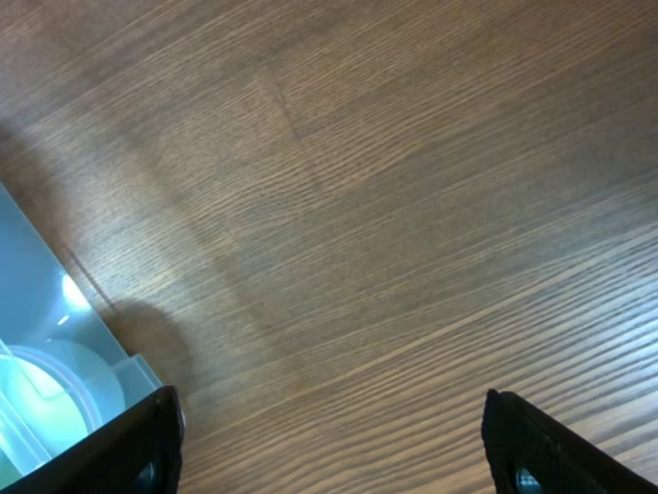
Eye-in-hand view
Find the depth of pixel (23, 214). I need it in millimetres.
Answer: approximately 341 millimetres
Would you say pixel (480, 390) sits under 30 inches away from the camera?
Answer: yes
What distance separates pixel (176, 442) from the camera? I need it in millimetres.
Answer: approximately 92 millimetres
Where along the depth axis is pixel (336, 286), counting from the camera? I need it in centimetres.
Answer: approximately 32.1 centimetres
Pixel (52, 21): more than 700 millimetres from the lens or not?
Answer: no
